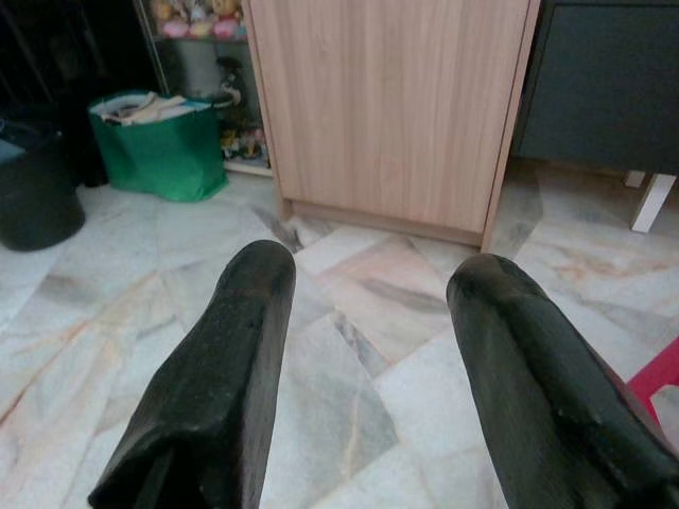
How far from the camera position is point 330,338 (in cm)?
93.6

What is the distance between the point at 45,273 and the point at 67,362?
0.368 meters

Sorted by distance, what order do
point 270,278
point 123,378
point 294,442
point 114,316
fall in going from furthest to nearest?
point 114,316
point 123,378
point 294,442
point 270,278

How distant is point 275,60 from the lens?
0.964 m

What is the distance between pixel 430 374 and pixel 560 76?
27.36 inches

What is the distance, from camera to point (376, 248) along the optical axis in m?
1.163

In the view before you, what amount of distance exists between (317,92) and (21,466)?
932mm

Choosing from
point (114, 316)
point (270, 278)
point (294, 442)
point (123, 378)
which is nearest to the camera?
point (270, 278)

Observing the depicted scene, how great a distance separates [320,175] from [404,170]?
0.229 metres

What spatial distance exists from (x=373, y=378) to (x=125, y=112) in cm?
120.0

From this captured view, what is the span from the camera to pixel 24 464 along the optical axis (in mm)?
762

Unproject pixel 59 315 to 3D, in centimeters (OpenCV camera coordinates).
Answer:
(-69.1, 14.8, 103.4)

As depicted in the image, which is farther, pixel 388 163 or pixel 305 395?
pixel 388 163

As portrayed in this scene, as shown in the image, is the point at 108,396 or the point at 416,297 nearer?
the point at 108,396

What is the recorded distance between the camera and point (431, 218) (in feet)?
3.532

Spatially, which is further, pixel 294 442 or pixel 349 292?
pixel 349 292

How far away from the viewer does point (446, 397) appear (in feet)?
2.679

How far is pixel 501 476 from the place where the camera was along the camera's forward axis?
0.259 feet

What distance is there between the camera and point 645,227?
1.146 meters

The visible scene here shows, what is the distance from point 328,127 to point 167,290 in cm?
56.9

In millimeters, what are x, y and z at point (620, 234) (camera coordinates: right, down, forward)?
(752, -54, 1164)

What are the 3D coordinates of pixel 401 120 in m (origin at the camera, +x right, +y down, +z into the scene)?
(0.126, -0.296, 0.944)

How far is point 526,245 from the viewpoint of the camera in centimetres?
114.7
